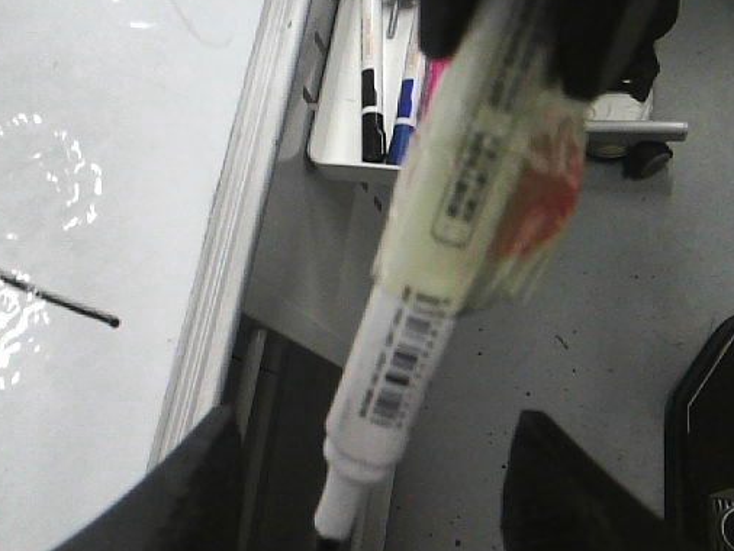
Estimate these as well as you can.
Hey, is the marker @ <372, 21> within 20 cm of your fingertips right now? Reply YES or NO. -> NO
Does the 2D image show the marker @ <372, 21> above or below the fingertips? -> above
